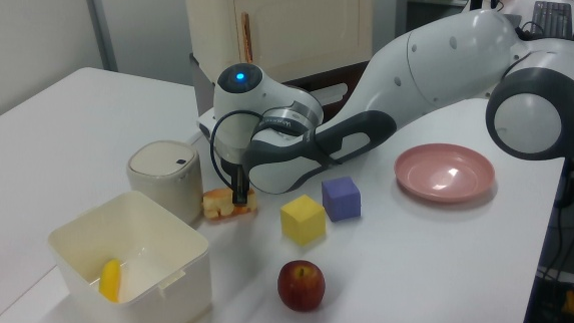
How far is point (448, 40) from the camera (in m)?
0.740
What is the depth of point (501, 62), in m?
0.724
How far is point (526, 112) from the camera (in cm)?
64.9
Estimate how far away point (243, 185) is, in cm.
112.0
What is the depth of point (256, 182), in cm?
92.2
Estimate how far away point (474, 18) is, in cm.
73.3
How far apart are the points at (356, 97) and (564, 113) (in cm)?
26.3
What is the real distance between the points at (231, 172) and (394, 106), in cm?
38.7
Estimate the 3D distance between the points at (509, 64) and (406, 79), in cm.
12.2
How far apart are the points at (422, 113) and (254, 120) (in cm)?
27.6
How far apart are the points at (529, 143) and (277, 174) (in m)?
0.357
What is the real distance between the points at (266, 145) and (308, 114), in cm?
9.2
